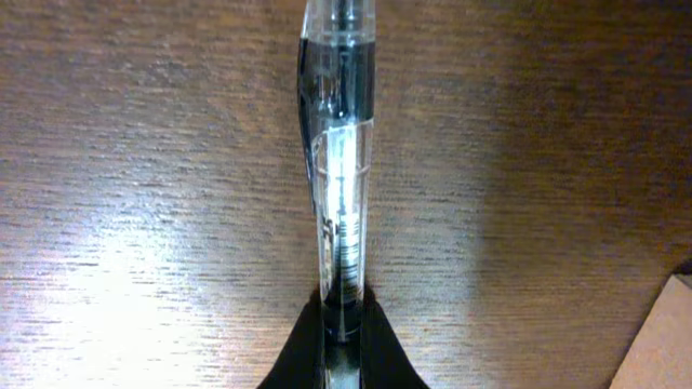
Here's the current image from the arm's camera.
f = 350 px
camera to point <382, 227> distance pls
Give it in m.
0.087
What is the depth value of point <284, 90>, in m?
0.072
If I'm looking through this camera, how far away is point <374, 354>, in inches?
2.6
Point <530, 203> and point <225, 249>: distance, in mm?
77
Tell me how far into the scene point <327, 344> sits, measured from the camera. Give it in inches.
3.3
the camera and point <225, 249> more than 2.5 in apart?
yes
